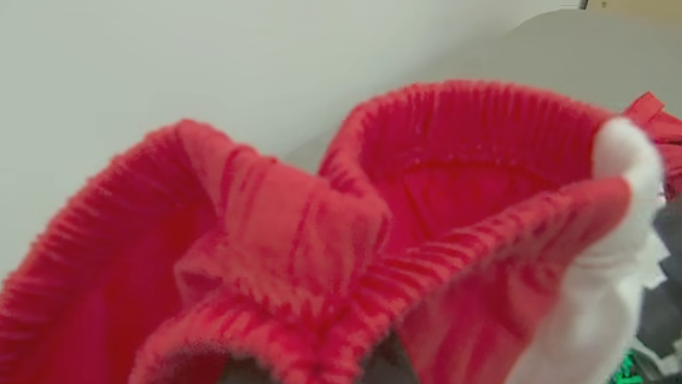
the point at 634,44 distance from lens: 1005mm
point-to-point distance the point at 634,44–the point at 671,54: 66mm
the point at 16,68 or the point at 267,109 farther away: the point at 267,109
